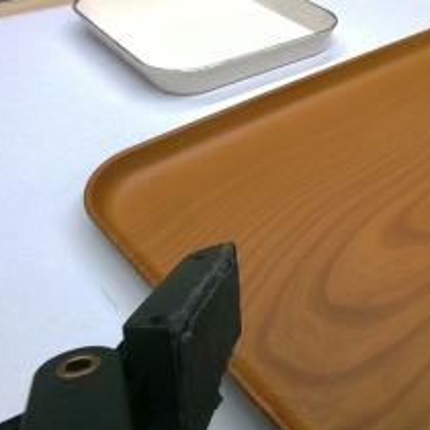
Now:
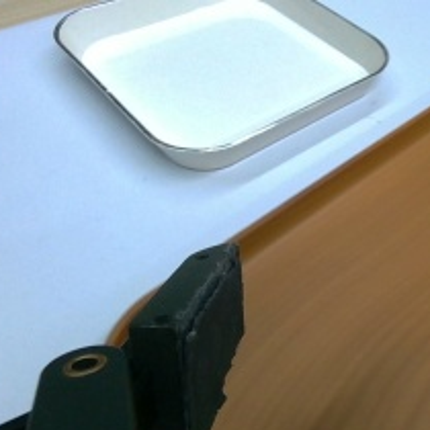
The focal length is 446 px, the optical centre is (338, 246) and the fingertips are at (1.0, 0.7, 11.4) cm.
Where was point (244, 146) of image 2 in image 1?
[216, 73]
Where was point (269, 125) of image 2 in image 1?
[237, 58]
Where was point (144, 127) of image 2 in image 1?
[134, 56]
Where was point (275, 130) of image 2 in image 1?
[242, 63]
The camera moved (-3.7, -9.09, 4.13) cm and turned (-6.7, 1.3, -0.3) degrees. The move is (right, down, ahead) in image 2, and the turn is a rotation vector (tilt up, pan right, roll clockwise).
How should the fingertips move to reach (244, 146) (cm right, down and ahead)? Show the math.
Match in image 1: (216, 73)
Lens distortion: small
With the camera's turn undone = (216, 73) rotated by (6.7, -1.3, 0.3) degrees = (199, 8)
Shift in y = 8 - 146 = -138 px
Pixels from centre = 8 - 246 = -238 px
Depth = (focal length · move down - pixels from centre · move ahead) / shift = (446 · (-9.09) - (-238) · 4.13) / (-138) = (-4054.14 - (-982.94)) / (-138) = -3071.2 / (-138) = 22.3 cm
Right of the camera = (x - centre x) · depth / focal length = (244 - 338) · 22.3 / 446 = -4.7 cm
Down from the camera = (y - centre y) · depth / focal length = (146 - 246) · 22.3 / 446 = -5.0 cm
From the fingertips = (right, down, depth) - fingertips = (-4.7, -5.0, 22.3) - (1.0, 0.7, 11.4) = (-5.7, -5.7, 10.9) cm
Between the fingers? no
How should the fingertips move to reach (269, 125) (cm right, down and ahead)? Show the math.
Match in image 1: (237, 58)
Lens distortion: small
With the camera's turn undone = (237, 58) rotated by (6.7, -1.3, 0.3) degrees = (221, -9)
Shift in y = -9 - 125 = -134 px
Pixels from centre = -9 - 246 = -255 px
Depth = (focal length · move down - pixels from centre · move ahead) / shift = (446 · (-9.09) - (-255) · 4.13) / (-134) = (-4054.14 - (-1053.15)) / (-134) = -3000.99 / (-134) = 22.4 cm
Right of the camera = (x - centre x) · depth / focal length = (269 - 338) · 22.4 / 446 = -3.5 cm
Down from the camera = (y - centre y) · depth / focal length = (125 - 246) · 22.4 / 446 = -6.1 cm
From the fingertips = (right, down, depth) - fingertips = (-3.5, -6.1, 22.4) - (1.0, 0.7, 11.4) = (-4.5, -6.8, 11.0) cm
Between the fingers? no
